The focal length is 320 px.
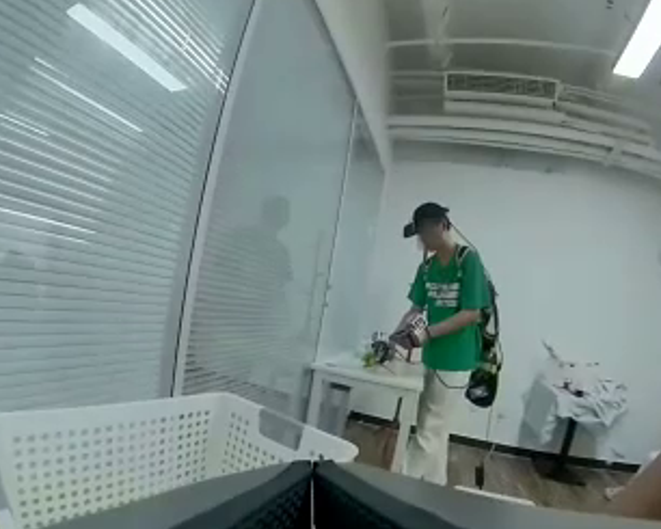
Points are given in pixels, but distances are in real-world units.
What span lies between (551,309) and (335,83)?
2469 millimetres

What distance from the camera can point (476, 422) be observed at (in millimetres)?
2487

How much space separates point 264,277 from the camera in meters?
1.118

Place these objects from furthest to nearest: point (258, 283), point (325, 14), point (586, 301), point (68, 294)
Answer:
point (586, 301), point (325, 14), point (258, 283), point (68, 294)

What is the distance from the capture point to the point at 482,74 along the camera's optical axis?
216.4cm

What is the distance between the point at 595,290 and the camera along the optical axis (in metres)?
2.458

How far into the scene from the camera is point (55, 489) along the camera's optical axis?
247 millimetres

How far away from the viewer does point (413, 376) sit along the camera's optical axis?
1679 millimetres

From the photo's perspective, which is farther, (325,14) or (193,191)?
(325,14)

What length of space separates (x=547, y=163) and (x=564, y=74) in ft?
2.618

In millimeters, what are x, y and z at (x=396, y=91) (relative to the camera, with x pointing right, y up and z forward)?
(605, 1584, 2825)

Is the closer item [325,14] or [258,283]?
[258,283]

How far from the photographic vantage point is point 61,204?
0.467 m

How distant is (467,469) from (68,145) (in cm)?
274.1

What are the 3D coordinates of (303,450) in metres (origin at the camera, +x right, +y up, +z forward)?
(-0.035, -0.252, 0.397)

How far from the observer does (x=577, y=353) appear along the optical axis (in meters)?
2.407

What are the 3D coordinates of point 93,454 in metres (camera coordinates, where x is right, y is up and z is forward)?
(-0.285, -0.224, 0.295)

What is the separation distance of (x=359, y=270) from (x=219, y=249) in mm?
1542

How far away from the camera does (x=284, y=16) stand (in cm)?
102.4

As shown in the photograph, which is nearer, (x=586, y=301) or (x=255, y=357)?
(x=255, y=357)

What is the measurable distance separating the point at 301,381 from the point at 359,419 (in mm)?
1473

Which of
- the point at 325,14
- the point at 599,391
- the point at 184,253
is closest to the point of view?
the point at 184,253

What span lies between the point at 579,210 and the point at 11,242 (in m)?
3.557
